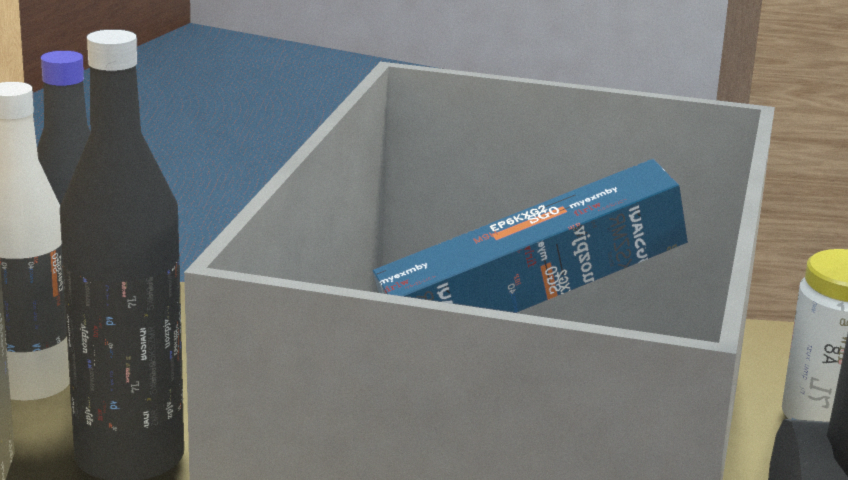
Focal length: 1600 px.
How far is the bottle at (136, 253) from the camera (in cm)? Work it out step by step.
Physical size ≈ 7.4 cm
Edge pixels: (62, 257), (178, 252)
Apparent size = sqrt((178 - 62)^2 + (257 - 252)^2) = 116 px
Distance from the camera = focal length * physical size / apparent size = 1600 * 7.4 / 116 = 102.1 cm
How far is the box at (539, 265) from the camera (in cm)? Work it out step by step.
Physical size ≈ 5.9 cm
Edge pixels: (518, 212), (552, 297)
Apparent size = sqrt((552 - 518)^2 + (297 - 212)^2) = 92 px
Distance from the camera = focal length * physical size / apparent size = 1600 * 5.9 / 92 = 102.6 cm
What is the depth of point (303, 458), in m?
0.905
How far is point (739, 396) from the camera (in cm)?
122.1
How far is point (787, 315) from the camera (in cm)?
254.5
